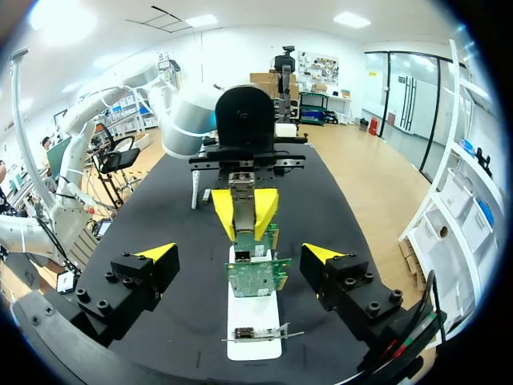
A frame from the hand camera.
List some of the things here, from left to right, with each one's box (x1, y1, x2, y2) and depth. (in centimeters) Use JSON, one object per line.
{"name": "black office chair", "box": [97, 123, 141, 204], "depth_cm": 133.8}
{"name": "metal bracket", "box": [228, 172, 256, 232], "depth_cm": 11.6}
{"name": "cardboard box", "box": [250, 73, 297, 83], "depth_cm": 282.7}
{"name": "cardboard box", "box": [255, 82, 299, 100], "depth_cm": 283.2}
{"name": "cardboard box", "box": [312, 83, 327, 93], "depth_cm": 324.6}
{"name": "red fire extinguisher", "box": [369, 117, 378, 136], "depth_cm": 305.1}

